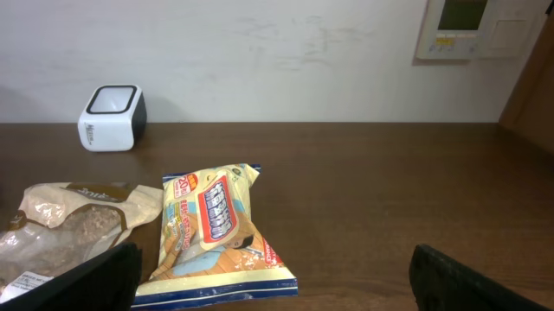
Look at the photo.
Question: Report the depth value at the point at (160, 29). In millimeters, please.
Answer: 539 mm

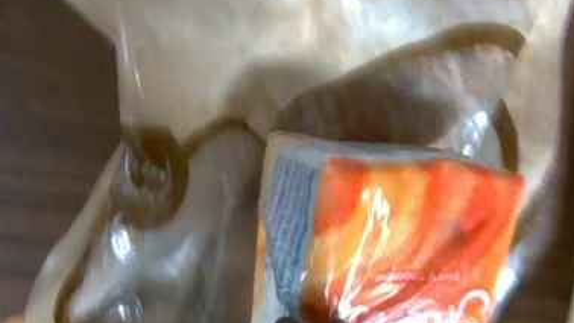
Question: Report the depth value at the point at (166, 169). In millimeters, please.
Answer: 133 mm

